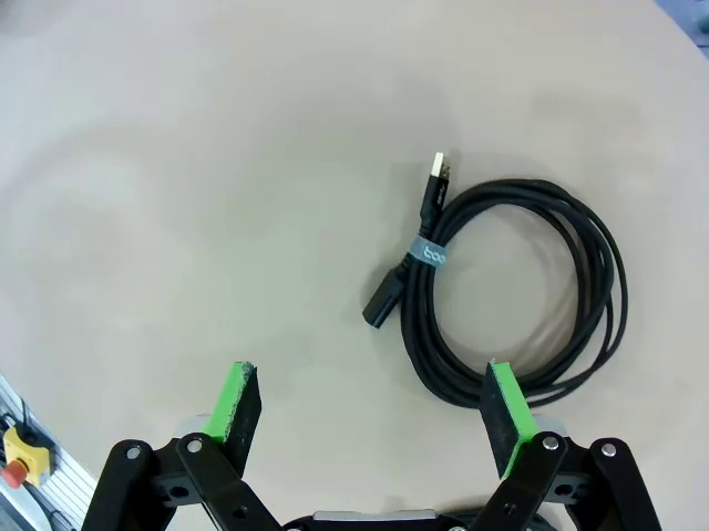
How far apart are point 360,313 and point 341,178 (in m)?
0.079

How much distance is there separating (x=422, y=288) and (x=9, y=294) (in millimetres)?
356

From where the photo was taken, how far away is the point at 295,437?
251 mm

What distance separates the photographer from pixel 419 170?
0.220m

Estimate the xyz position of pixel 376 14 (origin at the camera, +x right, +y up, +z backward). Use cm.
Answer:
(1.2, 15.8, -20.9)

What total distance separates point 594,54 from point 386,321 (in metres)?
0.219

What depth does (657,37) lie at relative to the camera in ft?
0.614

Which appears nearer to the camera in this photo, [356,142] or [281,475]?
[356,142]

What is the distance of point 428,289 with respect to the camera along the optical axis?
21.7cm

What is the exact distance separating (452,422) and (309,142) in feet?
0.632

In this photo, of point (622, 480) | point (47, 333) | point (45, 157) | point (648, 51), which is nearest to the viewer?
point (622, 480)

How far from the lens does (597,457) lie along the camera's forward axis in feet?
0.266

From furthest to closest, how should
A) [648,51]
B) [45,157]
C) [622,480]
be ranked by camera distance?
1. [45,157]
2. [648,51]
3. [622,480]

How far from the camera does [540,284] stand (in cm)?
22.1

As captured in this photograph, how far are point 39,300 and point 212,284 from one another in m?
0.178

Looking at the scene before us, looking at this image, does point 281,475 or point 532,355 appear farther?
point 281,475

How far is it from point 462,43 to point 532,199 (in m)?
0.103

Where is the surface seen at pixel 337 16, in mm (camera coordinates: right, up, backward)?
(-12, 159, -211)

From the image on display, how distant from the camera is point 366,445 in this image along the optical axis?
246mm

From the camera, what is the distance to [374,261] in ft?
0.753

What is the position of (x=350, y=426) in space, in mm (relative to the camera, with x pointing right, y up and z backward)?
(-4, -98, -245)

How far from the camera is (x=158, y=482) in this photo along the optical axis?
84 millimetres

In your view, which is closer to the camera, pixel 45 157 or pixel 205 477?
pixel 205 477
